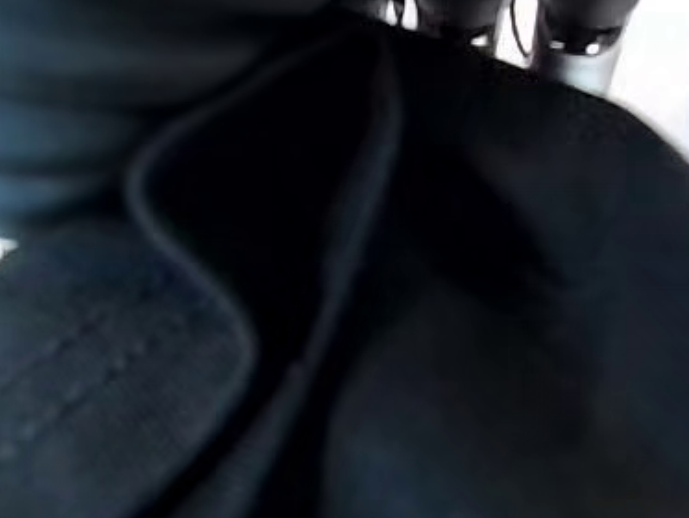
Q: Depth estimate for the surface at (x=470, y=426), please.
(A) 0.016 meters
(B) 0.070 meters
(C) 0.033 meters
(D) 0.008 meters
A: (B)
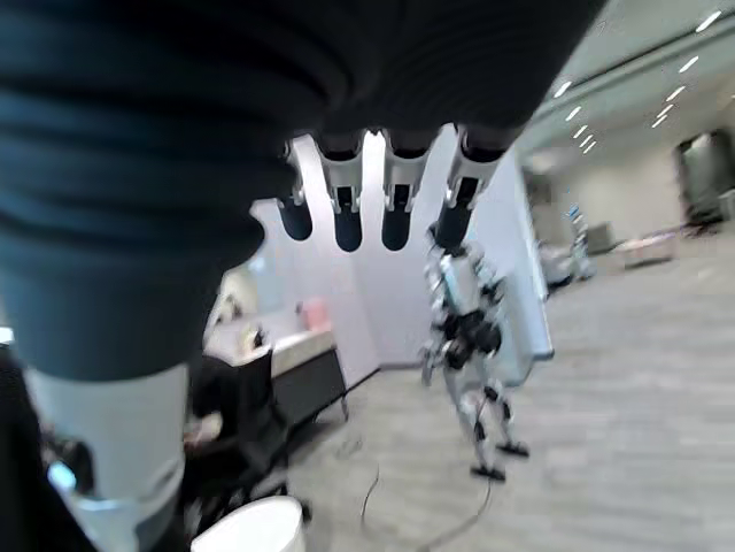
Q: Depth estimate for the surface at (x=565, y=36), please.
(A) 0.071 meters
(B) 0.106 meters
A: (A)
